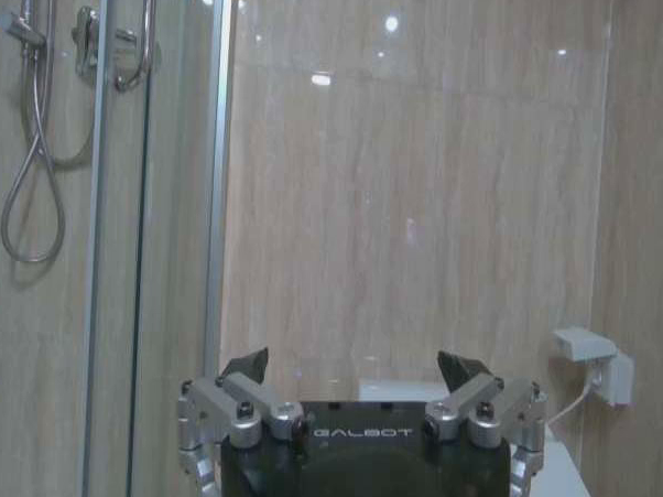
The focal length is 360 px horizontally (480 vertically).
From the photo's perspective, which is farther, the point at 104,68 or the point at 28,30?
the point at 28,30

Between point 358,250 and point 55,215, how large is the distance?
815 millimetres

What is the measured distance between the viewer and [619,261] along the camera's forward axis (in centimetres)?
93.0

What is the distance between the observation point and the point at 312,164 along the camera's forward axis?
97.6 cm

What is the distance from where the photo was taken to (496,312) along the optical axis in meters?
0.994

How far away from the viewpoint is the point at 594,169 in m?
1.009

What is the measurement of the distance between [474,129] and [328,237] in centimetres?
47.6

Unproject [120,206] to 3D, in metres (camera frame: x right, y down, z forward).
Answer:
(-0.317, -0.047, 0.535)

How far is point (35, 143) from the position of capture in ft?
3.074

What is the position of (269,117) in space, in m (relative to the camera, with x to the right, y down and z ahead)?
(-0.173, -0.270, 0.974)

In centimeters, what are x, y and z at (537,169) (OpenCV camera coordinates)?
(59.6, -17.3, 100.5)

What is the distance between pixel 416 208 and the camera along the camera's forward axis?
3.244 ft

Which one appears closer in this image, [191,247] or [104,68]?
[104,68]

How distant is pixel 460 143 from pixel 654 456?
73.0 cm

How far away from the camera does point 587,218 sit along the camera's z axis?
1007 mm

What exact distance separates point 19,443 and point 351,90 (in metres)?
1.123

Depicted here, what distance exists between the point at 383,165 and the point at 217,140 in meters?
0.447

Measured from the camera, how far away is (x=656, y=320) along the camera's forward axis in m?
0.816

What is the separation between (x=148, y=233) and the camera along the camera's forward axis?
610mm

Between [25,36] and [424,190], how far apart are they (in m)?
1.066

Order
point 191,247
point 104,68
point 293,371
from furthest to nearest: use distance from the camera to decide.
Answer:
point 293,371
point 191,247
point 104,68

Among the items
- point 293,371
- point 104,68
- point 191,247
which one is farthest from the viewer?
point 293,371

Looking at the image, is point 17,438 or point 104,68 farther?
point 17,438
